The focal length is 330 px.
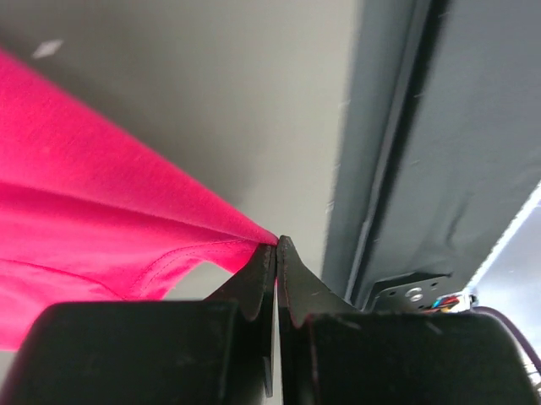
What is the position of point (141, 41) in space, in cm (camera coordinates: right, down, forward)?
(-5.0, -6.0, 12.2)

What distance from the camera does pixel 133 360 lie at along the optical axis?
0.031m

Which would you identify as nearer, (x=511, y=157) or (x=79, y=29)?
(x=79, y=29)

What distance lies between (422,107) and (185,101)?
0.119m

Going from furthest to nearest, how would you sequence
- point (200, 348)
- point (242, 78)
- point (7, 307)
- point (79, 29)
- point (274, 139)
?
point (7, 307)
point (274, 139)
point (242, 78)
point (79, 29)
point (200, 348)

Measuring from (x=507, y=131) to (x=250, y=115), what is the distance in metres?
0.156

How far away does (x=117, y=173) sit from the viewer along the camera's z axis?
0.451 ft

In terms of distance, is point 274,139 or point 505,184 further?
point 505,184

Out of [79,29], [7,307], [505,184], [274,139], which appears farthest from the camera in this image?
[505,184]

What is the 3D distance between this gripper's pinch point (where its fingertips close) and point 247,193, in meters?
0.047

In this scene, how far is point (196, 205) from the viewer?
144 mm

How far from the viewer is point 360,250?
0.262 m

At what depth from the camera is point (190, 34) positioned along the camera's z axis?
0.124m

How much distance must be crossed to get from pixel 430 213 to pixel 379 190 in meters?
0.047

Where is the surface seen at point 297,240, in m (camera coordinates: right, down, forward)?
(0.015, 0.026, 0.225)

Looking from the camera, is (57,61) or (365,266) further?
(365,266)

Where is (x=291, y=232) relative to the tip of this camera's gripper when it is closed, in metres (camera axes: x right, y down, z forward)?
(0.010, 0.000, 0.068)

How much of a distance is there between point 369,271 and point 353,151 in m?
0.124

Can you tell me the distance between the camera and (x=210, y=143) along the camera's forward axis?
158 millimetres

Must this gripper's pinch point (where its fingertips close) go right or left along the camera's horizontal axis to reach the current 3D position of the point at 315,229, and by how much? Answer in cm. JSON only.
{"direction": "right", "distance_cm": 2.6}

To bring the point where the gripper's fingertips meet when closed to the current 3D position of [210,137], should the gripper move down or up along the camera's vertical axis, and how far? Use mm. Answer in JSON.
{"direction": "up", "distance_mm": 50}

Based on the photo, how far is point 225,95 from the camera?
14.4 centimetres

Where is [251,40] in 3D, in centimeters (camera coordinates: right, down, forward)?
(-0.9, -6.5, 13.1)

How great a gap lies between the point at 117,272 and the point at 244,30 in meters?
0.146

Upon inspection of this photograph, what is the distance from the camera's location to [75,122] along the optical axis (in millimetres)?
125

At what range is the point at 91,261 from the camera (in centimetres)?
18.0

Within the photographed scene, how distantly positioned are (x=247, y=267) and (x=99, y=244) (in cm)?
10.0
